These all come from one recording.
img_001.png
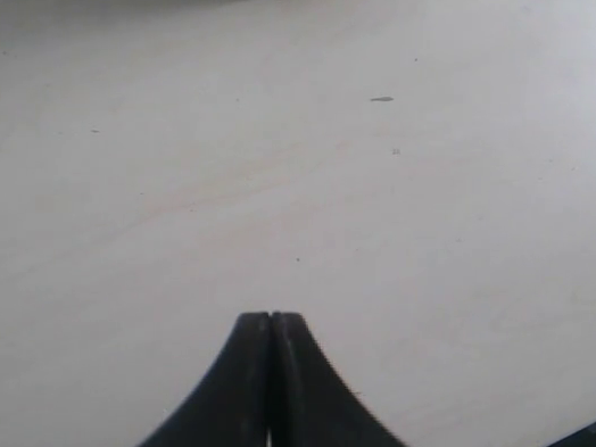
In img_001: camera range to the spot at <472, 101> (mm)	342
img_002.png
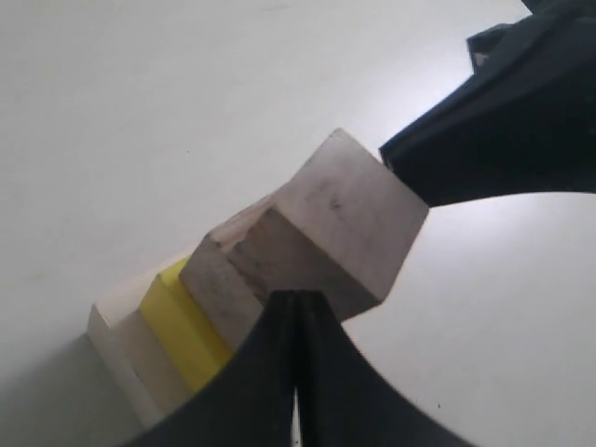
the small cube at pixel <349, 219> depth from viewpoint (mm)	128
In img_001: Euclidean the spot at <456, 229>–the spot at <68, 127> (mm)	224
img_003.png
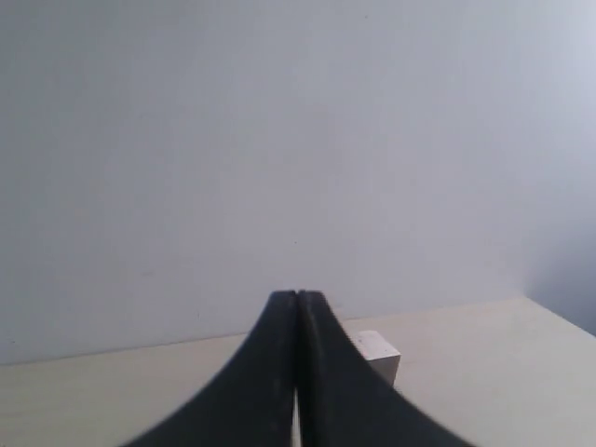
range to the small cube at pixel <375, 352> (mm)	381
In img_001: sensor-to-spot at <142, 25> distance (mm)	308
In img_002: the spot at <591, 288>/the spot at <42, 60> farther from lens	spot at <591, 288>
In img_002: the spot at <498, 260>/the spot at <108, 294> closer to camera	spot at <108, 294>
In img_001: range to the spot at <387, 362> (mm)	313
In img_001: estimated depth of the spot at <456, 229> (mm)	330
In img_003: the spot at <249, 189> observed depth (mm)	703
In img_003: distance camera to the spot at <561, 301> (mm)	1172
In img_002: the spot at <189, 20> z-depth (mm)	450
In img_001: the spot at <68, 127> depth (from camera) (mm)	294
